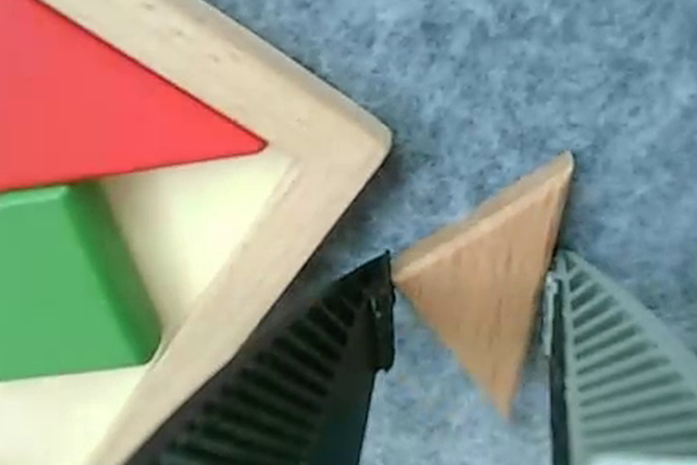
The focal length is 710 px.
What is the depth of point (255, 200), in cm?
11.4
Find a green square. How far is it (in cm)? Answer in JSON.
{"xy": [38, 291], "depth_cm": 11.4}
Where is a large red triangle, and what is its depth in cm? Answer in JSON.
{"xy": [38, 102], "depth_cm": 9.9}
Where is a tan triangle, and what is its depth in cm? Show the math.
Position in the image: (471, 278)
Opposite edges: (407, 249), (542, 285)
Apparent size = √((542 - 407)² + (285 - 249)²) = 140 px
Physical size ≈ 2.3 cm
Depth = focal length × physical size / apparent size = 710 × 2.3 / 140 = 11.7 cm
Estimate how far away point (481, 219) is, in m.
0.112
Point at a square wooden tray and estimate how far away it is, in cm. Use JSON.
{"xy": [11, 440], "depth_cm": 14.1}
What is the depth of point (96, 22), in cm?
9.5
